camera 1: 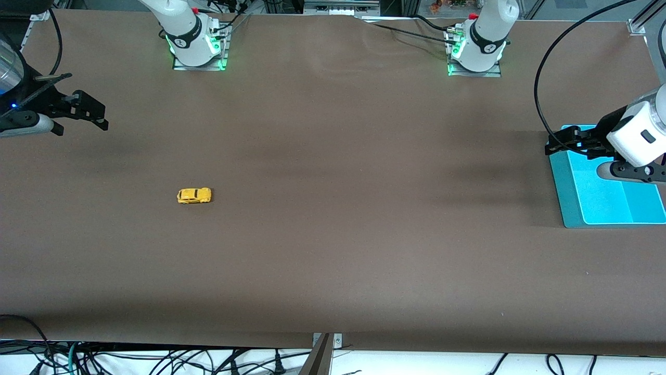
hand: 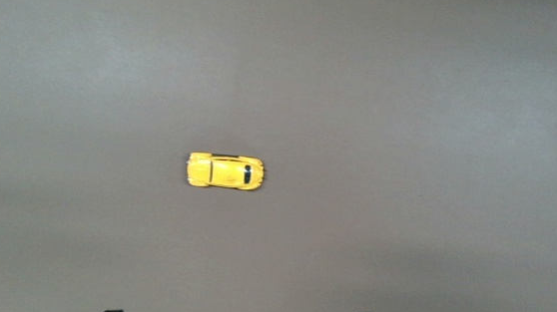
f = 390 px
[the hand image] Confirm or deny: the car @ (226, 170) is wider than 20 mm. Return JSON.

{"result": true}

